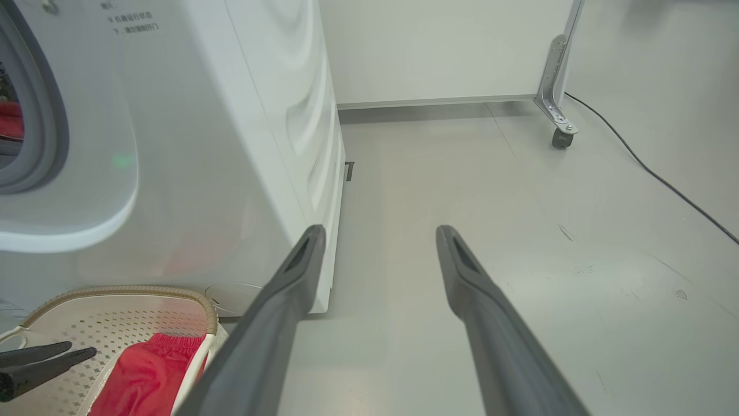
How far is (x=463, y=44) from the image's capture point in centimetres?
73.1

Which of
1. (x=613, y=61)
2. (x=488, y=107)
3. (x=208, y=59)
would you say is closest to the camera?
(x=208, y=59)

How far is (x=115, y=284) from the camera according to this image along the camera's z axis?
379mm

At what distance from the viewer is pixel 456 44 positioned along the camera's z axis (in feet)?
2.399

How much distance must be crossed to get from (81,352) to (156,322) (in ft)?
0.394

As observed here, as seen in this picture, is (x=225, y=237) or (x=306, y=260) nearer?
(x=306, y=260)

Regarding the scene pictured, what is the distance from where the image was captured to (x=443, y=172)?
2.425ft

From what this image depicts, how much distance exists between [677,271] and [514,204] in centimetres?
30.5

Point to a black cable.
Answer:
[692,204]

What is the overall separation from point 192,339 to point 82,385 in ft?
0.606

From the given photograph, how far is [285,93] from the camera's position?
0.333m

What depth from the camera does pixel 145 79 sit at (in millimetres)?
186

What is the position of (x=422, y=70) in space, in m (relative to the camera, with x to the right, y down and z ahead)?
(0.154, -0.449, 0.783)

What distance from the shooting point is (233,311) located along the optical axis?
44.8 cm

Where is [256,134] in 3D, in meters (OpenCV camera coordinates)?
(-0.097, -0.083, 0.245)

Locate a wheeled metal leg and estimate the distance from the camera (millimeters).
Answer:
(557, 124), 738 millimeters

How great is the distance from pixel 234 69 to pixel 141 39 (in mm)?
59

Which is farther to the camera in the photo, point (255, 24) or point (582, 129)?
point (582, 129)

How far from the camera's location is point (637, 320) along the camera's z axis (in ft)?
1.408
